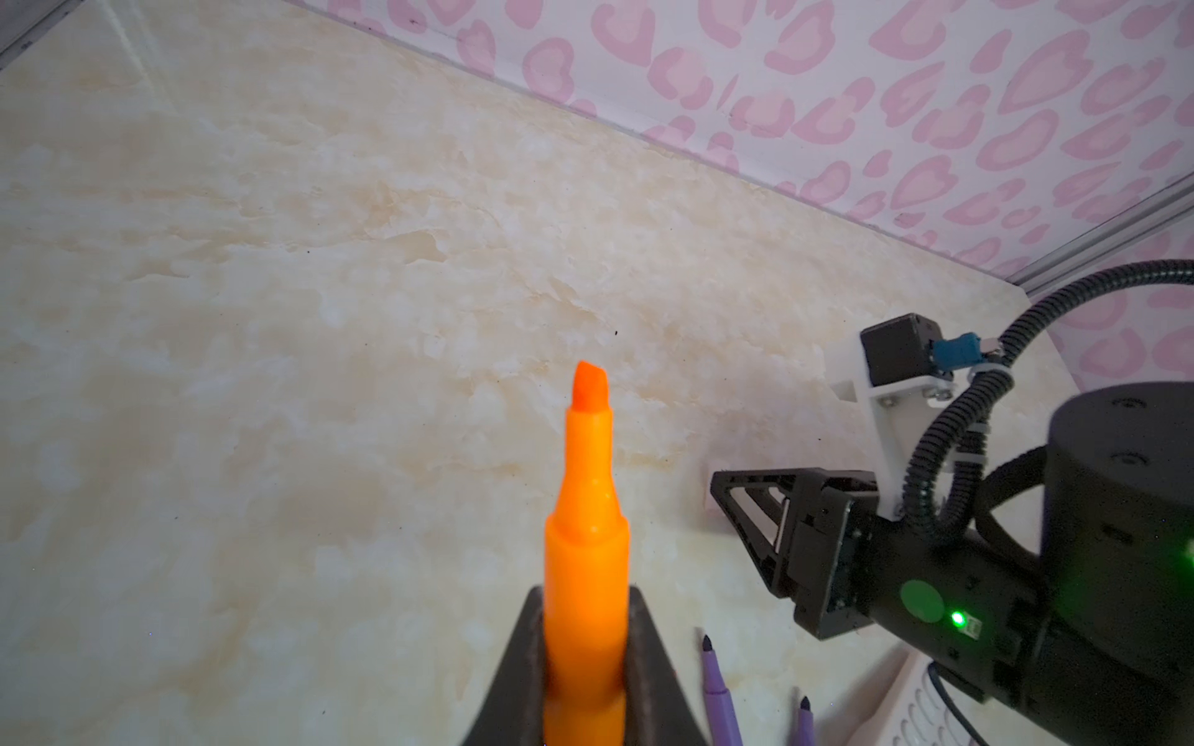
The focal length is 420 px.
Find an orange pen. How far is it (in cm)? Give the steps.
Position in the image: (578, 718)
Edge pixels: (545, 553), (628, 555)
Apparent size = √((628 − 545)² + (555 − 553)²) = 83 px
Physical size ≈ 1.5 cm
Distance from the camera = focal length × physical size ÷ apparent size = 420 × 1.5 ÷ 83 = 7.6 cm
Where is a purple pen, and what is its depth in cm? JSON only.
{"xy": [719, 705], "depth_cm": 23.7}
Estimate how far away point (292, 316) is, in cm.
26.1
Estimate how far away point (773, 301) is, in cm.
42.5
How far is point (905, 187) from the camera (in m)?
0.55
